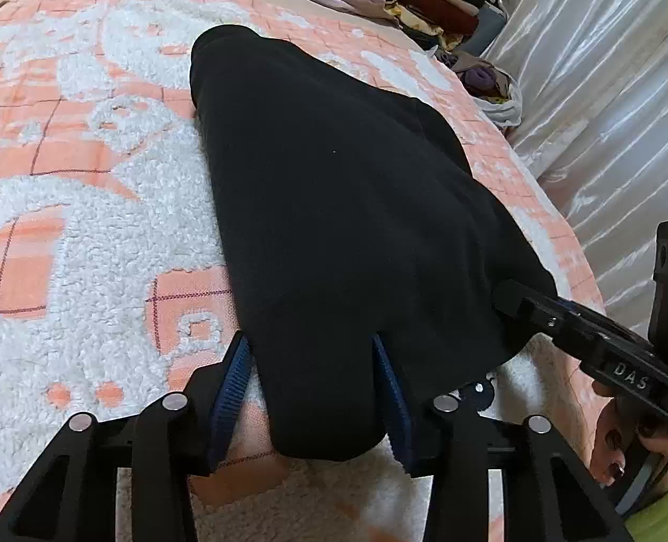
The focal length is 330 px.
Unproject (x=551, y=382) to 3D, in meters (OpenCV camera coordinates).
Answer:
(0.190, 0.097, 0.226)

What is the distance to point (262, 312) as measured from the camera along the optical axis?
0.11m

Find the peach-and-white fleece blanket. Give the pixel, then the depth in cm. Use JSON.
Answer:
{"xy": [43, 220], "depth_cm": 10.7}

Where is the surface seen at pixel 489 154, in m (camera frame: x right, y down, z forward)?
(0.226, -0.165, 0.411)

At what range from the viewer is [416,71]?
0.48m

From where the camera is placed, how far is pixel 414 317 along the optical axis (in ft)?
0.42

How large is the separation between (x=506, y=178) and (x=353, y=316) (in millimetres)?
397

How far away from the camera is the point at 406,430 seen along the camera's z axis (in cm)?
7.2

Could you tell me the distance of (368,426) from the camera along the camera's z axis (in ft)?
0.33

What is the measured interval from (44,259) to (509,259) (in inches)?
9.20

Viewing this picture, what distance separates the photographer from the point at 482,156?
38.6 cm

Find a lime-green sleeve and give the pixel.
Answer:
(664,524)

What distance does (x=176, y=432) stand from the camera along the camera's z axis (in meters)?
0.07

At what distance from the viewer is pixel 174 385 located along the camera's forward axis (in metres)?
0.11

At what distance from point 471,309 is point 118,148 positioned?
20.8cm

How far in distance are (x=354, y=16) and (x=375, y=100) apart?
565mm

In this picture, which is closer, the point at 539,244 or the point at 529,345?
the point at 529,345

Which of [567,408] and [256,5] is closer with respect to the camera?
[567,408]

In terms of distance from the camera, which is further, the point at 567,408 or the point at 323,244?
the point at 567,408
